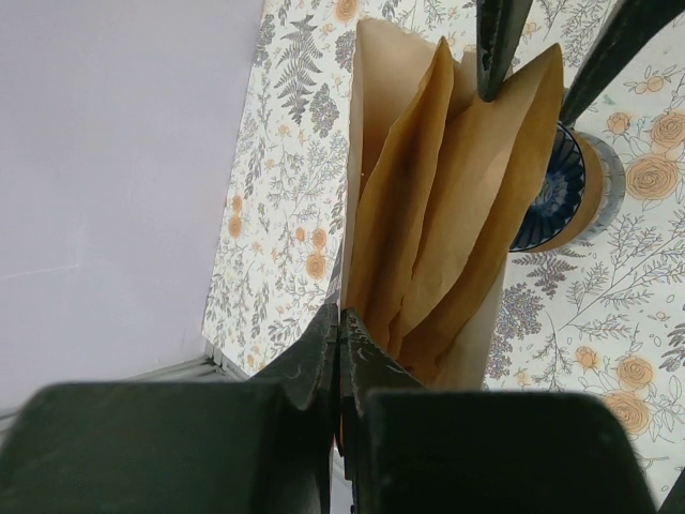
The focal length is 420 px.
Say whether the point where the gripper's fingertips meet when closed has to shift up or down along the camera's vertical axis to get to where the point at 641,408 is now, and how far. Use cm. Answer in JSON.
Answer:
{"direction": "down", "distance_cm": 11.5}

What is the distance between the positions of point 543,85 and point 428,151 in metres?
0.043

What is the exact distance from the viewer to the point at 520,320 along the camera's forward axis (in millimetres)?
438

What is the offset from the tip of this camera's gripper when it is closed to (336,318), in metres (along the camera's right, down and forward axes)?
(0.000, -0.002, -0.022)

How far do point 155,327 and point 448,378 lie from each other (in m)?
0.702

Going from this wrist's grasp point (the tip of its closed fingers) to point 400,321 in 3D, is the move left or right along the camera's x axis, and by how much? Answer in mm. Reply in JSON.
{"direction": "right", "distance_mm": 23}

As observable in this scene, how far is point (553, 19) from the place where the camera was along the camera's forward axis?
0.404 meters

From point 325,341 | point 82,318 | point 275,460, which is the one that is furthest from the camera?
point 82,318

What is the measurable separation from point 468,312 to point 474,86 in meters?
0.080

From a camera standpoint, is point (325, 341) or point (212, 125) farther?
point (212, 125)

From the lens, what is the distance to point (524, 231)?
0.946 ft

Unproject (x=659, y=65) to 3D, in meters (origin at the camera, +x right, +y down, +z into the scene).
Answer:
(0.271, -0.167, 0.355)

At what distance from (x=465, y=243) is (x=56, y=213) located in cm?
59.5

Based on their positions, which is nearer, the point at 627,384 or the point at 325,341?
the point at 325,341

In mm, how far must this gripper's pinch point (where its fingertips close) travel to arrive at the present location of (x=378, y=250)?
30

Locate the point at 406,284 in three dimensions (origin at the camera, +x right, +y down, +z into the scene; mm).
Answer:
(23, 9, 154)

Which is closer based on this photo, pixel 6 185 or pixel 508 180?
pixel 508 180

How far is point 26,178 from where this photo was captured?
20.17 inches

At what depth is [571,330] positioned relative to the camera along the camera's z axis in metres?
0.408

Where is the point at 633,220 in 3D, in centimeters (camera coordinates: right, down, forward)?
(26.0, -3.7, 37.2)

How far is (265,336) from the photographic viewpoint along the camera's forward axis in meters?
0.699

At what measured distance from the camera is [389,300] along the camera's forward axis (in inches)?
6.20

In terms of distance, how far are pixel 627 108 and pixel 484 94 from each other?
0.327 m

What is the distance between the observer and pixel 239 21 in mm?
646

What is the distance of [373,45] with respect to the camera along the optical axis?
15.4 cm

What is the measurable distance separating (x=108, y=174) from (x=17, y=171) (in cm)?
10.5

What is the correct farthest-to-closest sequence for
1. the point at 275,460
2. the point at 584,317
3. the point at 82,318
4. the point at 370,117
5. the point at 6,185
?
the point at 82,318
the point at 6,185
the point at 584,317
the point at 370,117
the point at 275,460
